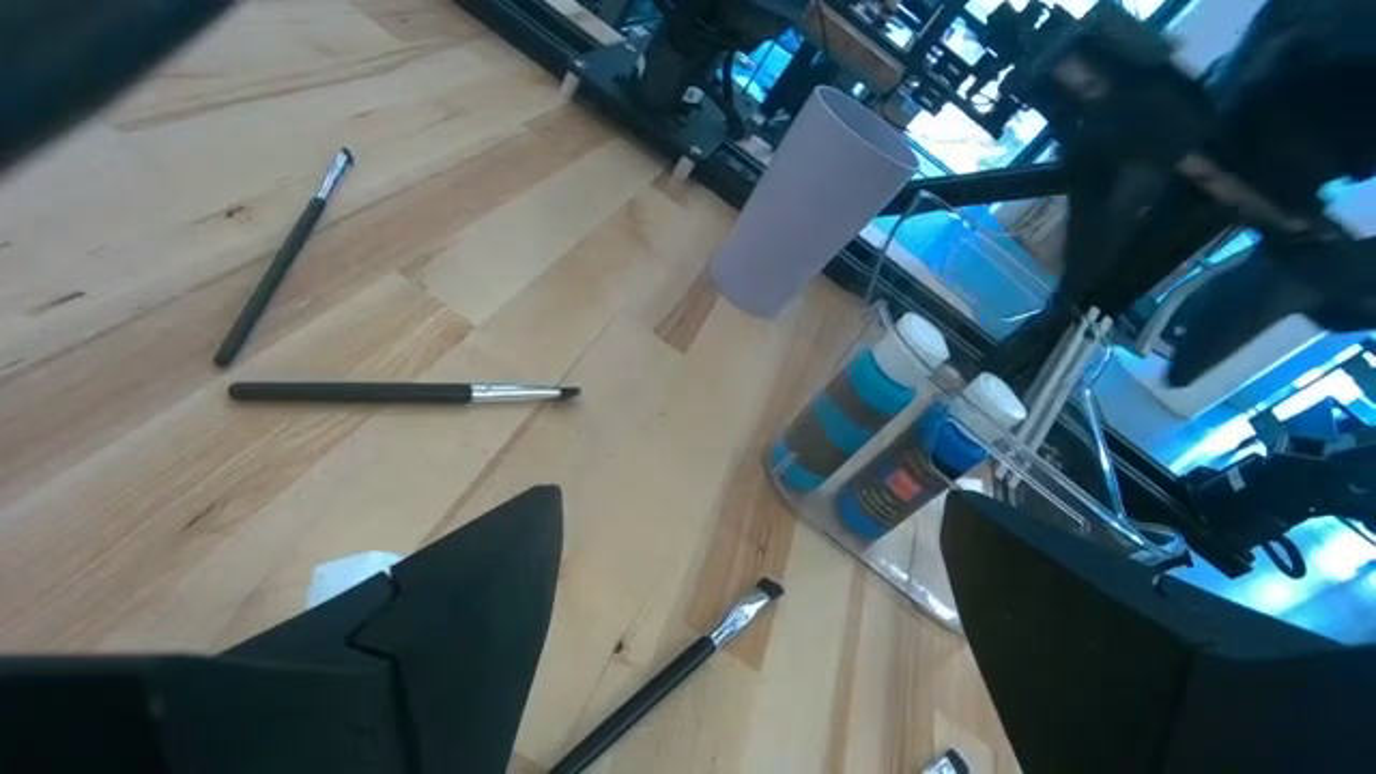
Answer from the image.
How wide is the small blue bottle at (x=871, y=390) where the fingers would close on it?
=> roughly 1.2 inches
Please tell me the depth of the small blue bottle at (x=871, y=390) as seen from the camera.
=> 12.3 inches from the camera.
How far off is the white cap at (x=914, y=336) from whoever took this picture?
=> Maybe 11.9 inches.
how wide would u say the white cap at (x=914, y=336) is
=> It's about 1.2 inches across.
